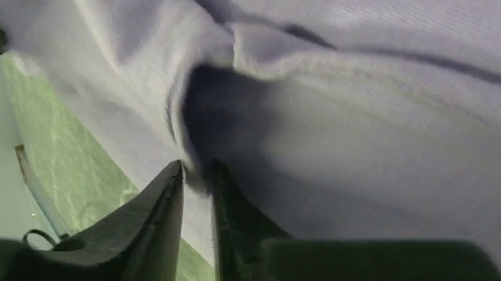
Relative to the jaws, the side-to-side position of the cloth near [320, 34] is 0.032 m right.
